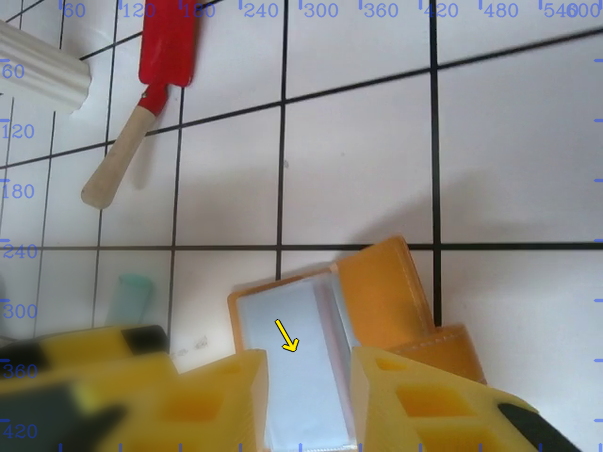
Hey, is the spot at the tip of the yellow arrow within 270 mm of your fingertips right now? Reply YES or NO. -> YES
